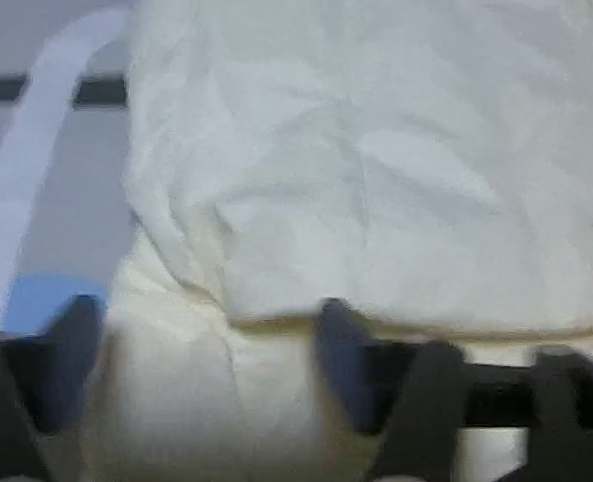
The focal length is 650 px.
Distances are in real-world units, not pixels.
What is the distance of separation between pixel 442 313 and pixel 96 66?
0.651ft

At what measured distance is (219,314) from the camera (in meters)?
0.185

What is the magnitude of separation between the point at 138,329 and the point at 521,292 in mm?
118

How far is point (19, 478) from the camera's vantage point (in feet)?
0.207

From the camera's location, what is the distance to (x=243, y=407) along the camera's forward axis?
0.169 m

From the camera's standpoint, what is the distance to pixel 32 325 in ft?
0.640

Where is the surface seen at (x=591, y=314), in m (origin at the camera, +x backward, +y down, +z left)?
(-0.198, 0.027, -0.099)

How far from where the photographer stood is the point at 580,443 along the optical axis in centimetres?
7.2

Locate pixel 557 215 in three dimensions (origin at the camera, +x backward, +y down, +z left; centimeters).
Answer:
(-21.6, -0.7, -9.3)

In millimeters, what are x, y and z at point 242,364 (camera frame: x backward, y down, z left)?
(-177, 35, 14)

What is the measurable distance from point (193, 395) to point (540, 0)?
0.289 m

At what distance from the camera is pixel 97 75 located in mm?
281

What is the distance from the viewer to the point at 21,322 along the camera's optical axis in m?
0.195

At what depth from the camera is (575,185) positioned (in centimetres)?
22.6

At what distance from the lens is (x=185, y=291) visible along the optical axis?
188 millimetres

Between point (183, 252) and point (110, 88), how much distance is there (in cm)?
12.6

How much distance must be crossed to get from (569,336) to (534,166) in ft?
0.215
